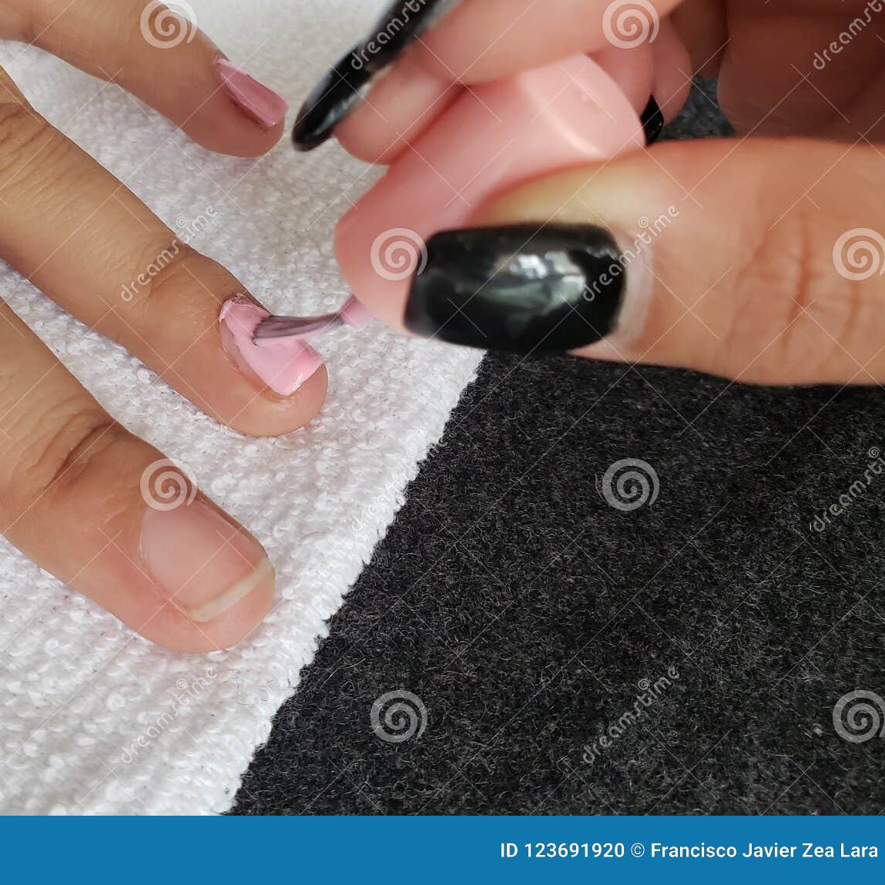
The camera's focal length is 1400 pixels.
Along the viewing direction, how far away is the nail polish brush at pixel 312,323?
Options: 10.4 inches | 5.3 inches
5.3 inches

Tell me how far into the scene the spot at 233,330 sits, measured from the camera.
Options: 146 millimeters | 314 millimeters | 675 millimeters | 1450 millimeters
146 millimeters

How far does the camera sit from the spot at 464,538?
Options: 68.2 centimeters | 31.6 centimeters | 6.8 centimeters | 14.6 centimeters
14.6 centimeters

